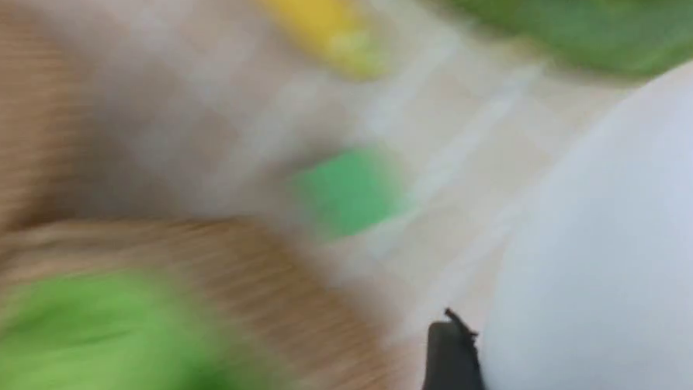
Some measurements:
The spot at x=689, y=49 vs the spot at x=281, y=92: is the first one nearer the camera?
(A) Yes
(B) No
(A)
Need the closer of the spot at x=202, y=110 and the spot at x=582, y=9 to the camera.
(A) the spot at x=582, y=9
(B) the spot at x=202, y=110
(A)
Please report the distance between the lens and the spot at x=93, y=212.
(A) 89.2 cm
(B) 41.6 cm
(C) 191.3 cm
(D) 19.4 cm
(B)
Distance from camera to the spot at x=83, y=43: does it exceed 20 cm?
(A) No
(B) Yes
(B)
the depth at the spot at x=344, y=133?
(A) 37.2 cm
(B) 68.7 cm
(A)
